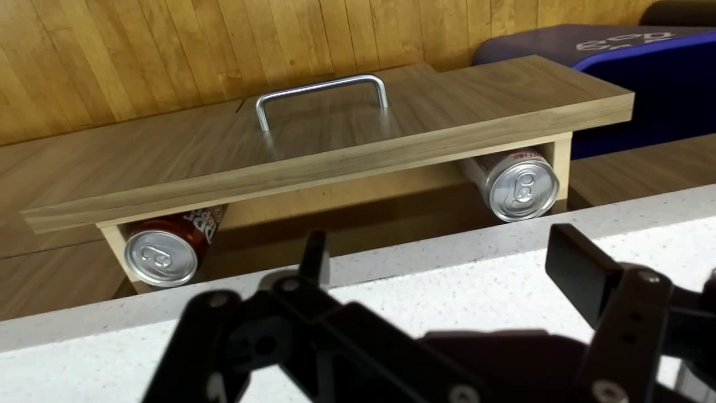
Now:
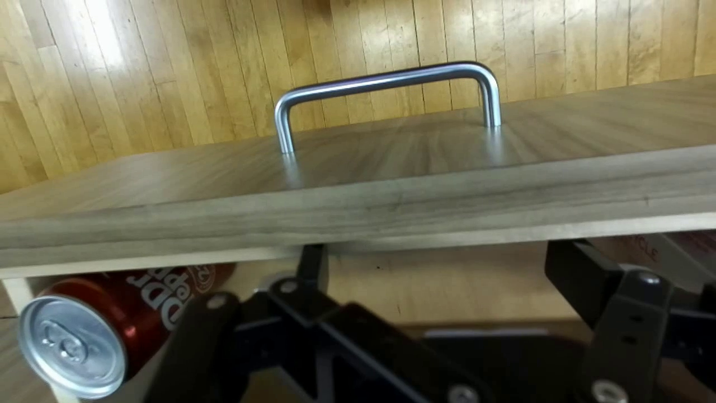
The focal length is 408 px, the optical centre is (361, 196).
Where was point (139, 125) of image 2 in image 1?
[36, 76]
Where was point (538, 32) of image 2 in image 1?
out of view
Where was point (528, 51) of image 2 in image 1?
out of view
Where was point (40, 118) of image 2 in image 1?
out of view
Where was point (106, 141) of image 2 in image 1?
out of view
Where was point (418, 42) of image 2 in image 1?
out of view
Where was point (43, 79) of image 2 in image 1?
out of view
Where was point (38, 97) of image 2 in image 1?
out of view
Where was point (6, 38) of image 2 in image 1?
out of view
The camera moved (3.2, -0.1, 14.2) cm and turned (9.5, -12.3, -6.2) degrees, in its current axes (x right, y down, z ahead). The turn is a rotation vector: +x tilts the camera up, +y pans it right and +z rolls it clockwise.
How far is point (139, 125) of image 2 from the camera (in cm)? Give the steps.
In image 1: (36, 76)
Lens distortion: small
Corrected for the turn = (36, 76) rotated by (-9.5, 12.3, 6.2) degrees = (177, 132)
Disparity in x = 177 - 139 = 38 px
Pixels from centre = 177 - 361 = -184 px
Depth = (focal length * move right - pixels from centre * move ahead) / disparity = (408 * 3.2 - (-184) * 14.2) / 38 = (1305.6 - (-2612.8)) / 38 = 3918.4 / 38 = 103.1 cm
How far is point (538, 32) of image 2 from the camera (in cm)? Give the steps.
In image 1: out of view, so can't triangulate
Depth ≈ 81.9 cm
